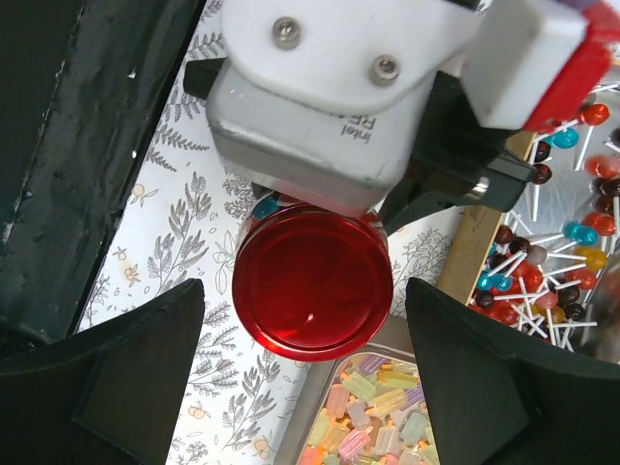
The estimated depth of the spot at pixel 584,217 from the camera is twenty-eight centimetres.
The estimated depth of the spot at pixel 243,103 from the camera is seven centimetres.
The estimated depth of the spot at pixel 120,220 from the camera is twenty-eight centimetres.
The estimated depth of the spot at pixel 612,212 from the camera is twenty-seven centimetres.
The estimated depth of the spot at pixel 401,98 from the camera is eight centimetres.
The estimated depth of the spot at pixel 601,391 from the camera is five centimetres.
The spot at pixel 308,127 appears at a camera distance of eight centimetres.
